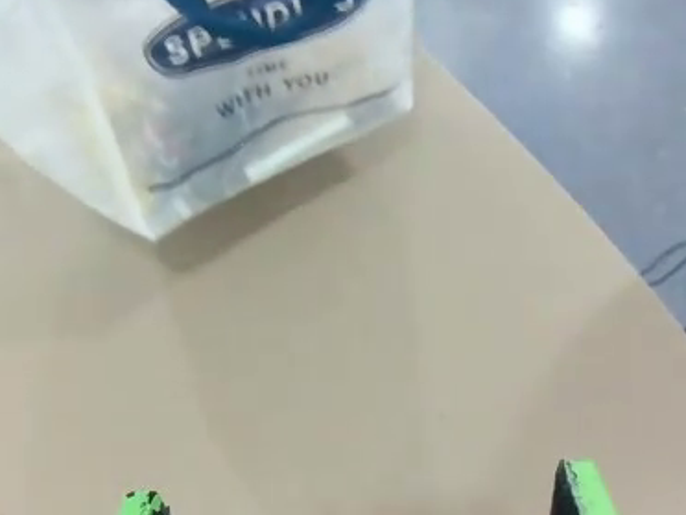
Operator: Find the distance between the surface at (305, 181) and the camera.
Robot: 20.6 inches.
Operator: What's the camera depth reading for the surface at (332, 442)?
Robot: 17.0 inches.
Operator: Range to the surface at (524, 418)?
Robot: 17.0 inches.
